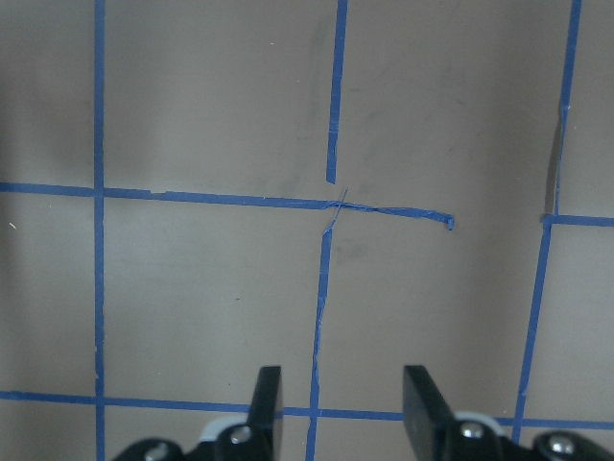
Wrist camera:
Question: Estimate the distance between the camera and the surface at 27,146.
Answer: About 46.6 cm.

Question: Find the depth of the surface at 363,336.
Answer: 49.9 cm from the camera.

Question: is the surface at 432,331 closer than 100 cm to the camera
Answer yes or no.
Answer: yes

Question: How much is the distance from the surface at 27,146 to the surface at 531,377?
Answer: It's about 60.8 cm.

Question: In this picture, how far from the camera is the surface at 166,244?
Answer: I'd estimate 48.2 cm.

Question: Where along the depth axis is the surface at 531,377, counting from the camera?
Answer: Estimated at 50.8 cm.

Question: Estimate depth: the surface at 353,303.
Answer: Close to 49.3 cm.

